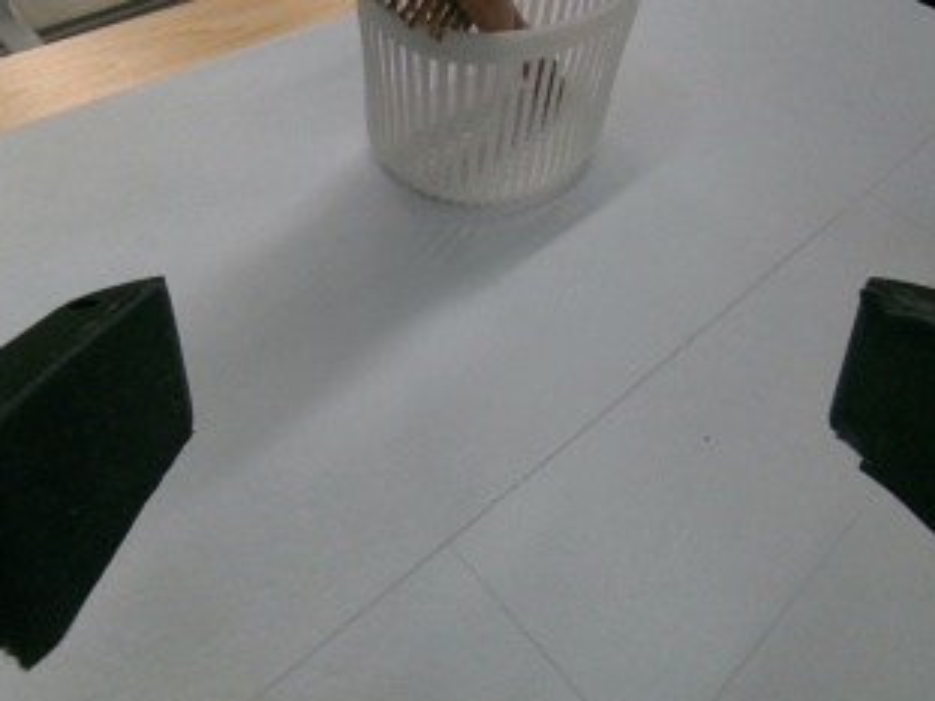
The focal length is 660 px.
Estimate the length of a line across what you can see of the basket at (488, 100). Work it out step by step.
Actual size ~ 11.3 cm
Opposite edges: (368, 102), (608, 102)
Size in pixels = 608 - 368 = 240 px
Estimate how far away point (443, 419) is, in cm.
25.3
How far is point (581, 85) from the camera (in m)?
0.28
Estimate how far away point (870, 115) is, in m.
0.40
